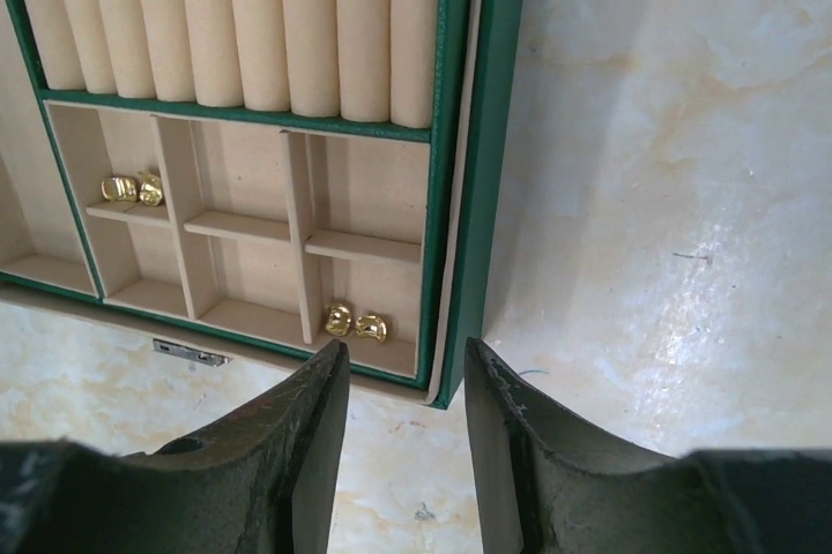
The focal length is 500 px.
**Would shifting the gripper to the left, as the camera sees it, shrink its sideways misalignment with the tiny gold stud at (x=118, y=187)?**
Yes

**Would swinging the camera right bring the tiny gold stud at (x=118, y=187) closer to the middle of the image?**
No

